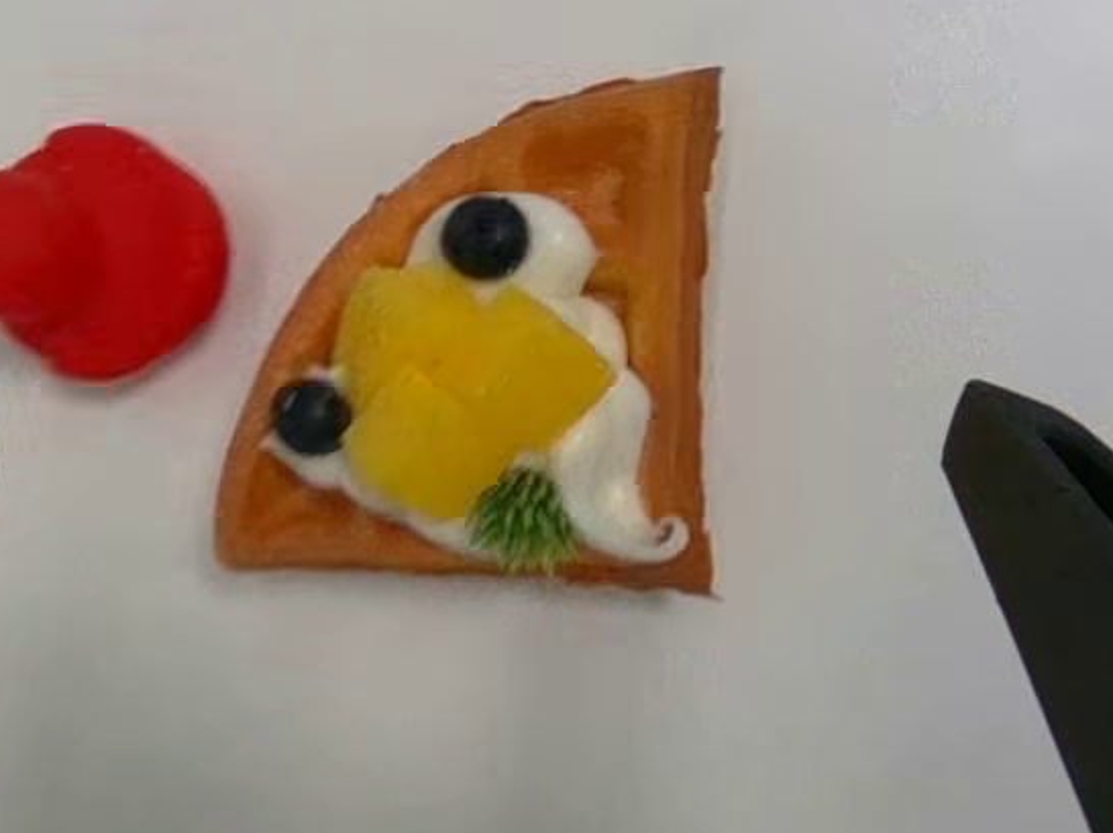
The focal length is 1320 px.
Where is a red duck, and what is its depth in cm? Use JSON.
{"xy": [82, 251], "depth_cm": 22.6}
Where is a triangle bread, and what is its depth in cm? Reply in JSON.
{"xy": [500, 349], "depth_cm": 18.8}
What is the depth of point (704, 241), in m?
0.211
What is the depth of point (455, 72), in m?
0.239
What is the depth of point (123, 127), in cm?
25.3
